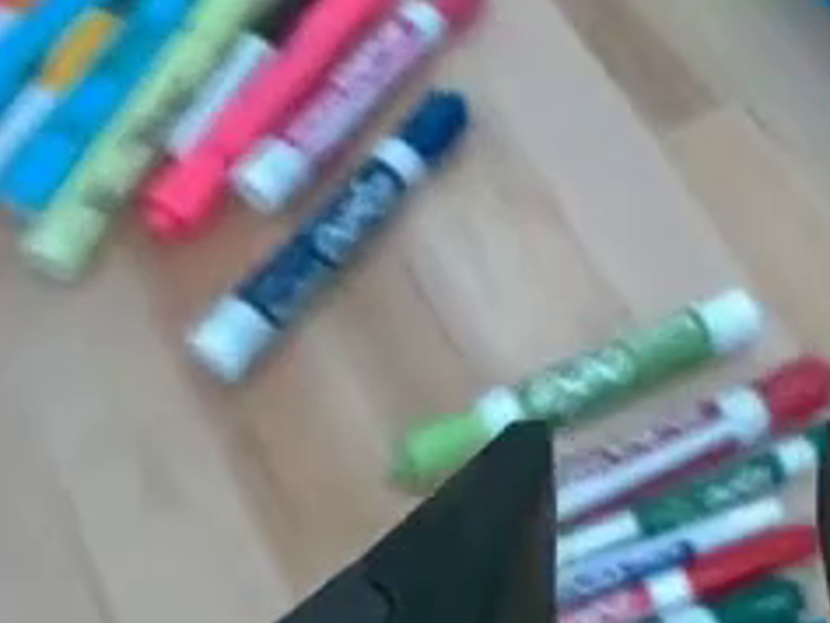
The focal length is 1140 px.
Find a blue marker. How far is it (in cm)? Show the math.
Location: (274, 295)
Opposite edges: (205, 366), (459, 96)
Span in the image = √((459 − 205)² + (366 − 96)²) = 371 px
Actual span ≈ 12.0 cm
Distance = focal length × actual span / span in the image = 1140 × 12.0 / 371 = 36.9 cm
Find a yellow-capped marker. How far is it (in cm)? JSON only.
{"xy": [96, 190], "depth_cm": 34.9}
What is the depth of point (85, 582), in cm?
31.3
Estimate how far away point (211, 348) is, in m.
0.331
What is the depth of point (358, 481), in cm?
33.6
